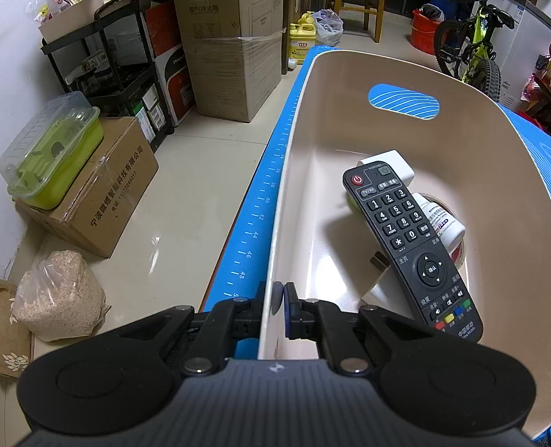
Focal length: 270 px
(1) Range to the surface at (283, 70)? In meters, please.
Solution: 1.172 m
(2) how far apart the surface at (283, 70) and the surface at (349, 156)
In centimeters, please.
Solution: 112.2 cm
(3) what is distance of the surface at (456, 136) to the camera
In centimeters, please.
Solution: 23.5 cm
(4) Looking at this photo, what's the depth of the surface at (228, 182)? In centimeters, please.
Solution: 86.3 cm
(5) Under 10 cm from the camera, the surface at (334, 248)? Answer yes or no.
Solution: no
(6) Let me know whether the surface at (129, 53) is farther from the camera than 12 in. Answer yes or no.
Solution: yes
